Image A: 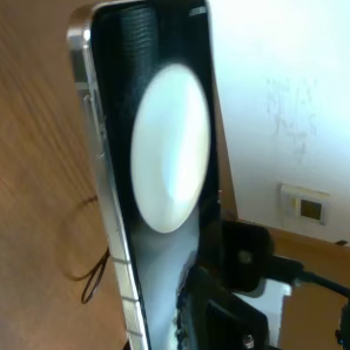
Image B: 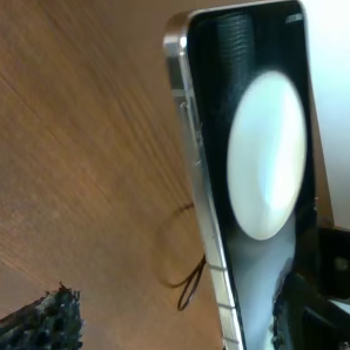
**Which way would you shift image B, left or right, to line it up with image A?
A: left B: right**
A

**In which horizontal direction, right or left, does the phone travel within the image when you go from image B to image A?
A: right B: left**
B

